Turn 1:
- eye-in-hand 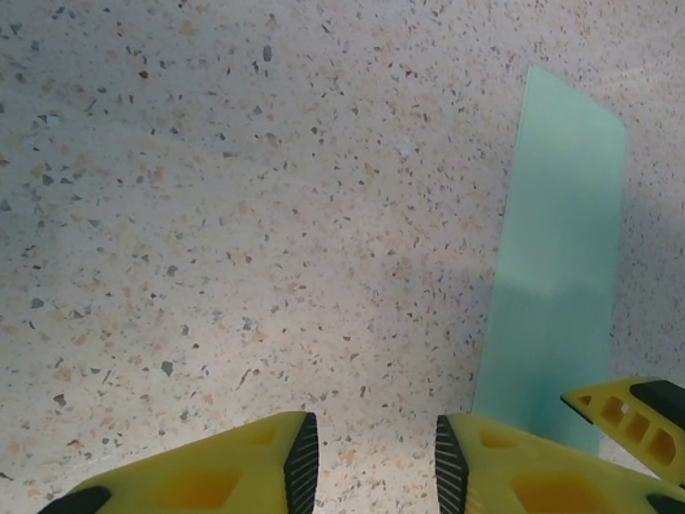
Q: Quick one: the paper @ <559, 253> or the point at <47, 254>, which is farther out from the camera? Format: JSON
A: {"answer": "paper @ <559, 253>"}
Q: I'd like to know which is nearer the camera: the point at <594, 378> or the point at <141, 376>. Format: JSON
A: {"answer": "point at <141, 376>"}
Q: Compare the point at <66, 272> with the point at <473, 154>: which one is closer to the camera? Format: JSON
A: {"answer": "point at <66, 272>"}
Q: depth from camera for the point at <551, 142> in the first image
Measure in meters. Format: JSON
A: {"answer_m": 0.255}
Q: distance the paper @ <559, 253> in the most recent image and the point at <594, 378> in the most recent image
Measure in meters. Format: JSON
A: {"answer_m": 0.079}
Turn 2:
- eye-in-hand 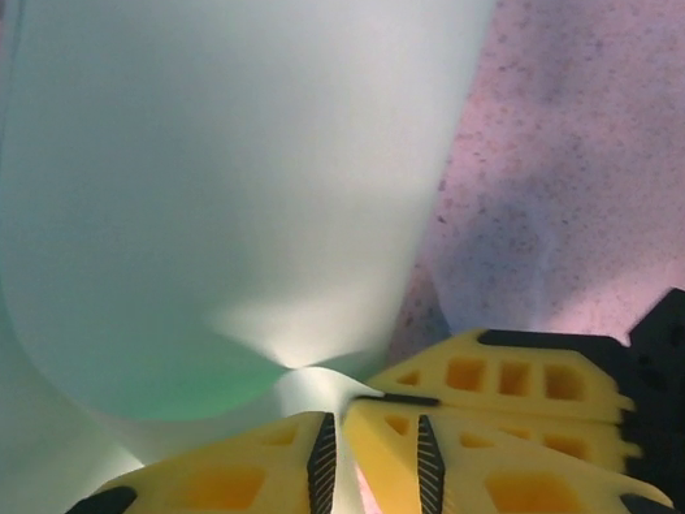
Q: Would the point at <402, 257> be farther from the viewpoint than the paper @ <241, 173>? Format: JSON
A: {"answer": true}
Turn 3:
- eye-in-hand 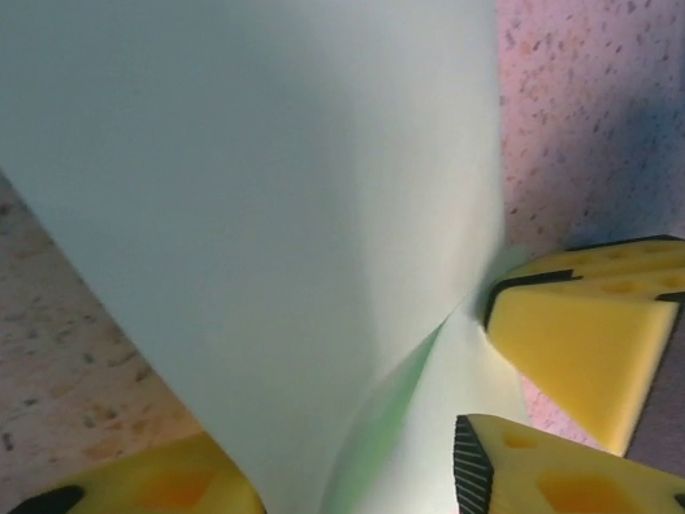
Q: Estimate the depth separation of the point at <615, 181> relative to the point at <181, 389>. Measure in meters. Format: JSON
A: {"answer_m": 0.076}
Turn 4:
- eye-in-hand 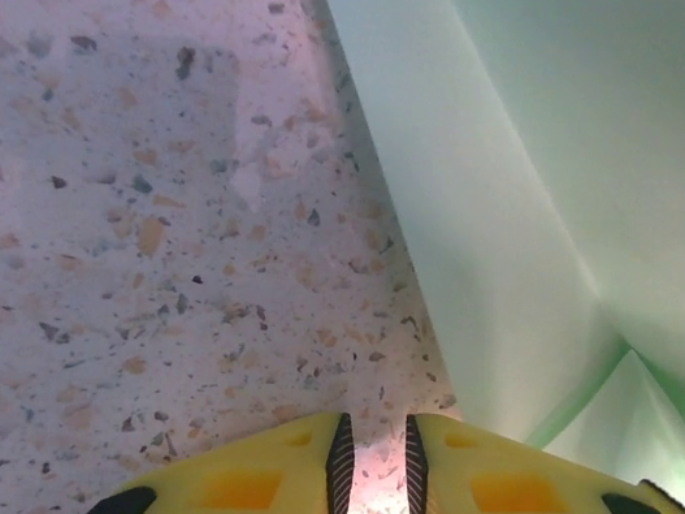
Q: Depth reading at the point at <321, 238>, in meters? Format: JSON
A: {"answer_m": 0.084}
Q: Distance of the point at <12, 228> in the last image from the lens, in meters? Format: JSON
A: {"answer_m": 0.068}
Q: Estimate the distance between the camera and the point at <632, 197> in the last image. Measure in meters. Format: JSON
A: {"answer_m": 0.084}
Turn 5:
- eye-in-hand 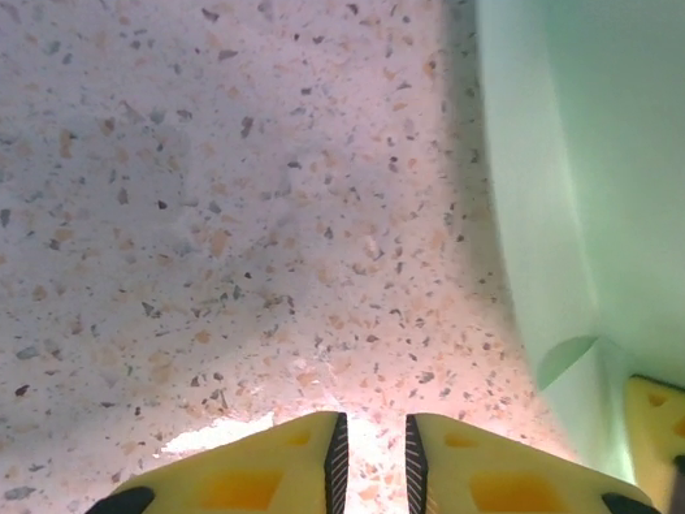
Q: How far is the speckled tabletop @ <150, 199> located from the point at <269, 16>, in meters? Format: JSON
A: {"answer_m": 0.044}
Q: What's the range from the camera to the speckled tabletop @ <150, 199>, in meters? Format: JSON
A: {"answer_m": 0.100}
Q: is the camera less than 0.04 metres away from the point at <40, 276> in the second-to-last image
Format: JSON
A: {"answer": false}
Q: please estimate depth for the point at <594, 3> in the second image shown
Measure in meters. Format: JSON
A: {"answer_m": 0.173}
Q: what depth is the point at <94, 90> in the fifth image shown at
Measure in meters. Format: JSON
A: {"answer_m": 0.093}
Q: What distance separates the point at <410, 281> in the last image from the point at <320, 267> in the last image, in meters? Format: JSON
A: {"answer_m": 0.025}
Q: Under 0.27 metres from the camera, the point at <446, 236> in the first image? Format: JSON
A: {"answer": true}
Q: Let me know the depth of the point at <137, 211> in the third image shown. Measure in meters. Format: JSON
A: {"answer_m": 0.077}
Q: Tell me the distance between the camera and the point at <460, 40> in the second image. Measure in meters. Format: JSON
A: {"answer_m": 0.130}
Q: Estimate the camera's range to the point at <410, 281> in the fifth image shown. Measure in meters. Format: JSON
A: {"answer_m": 0.127}
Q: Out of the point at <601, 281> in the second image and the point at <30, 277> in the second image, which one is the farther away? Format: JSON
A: {"answer": "point at <601, 281> in the second image"}
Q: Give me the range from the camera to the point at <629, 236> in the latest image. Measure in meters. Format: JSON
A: {"answer_m": 0.127}
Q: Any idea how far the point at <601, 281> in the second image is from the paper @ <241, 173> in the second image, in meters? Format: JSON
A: {"answer_m": 0.219}
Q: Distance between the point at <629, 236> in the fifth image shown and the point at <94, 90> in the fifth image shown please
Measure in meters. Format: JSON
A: {"answer_m": 0.126}
